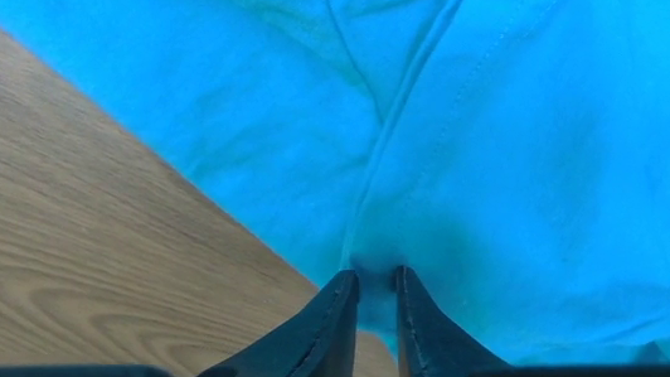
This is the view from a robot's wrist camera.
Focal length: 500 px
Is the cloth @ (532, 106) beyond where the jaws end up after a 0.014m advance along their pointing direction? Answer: yes
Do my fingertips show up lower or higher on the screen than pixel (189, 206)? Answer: lower
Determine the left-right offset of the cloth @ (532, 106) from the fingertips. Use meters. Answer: right 0.044m
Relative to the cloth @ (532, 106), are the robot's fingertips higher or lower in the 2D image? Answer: lower
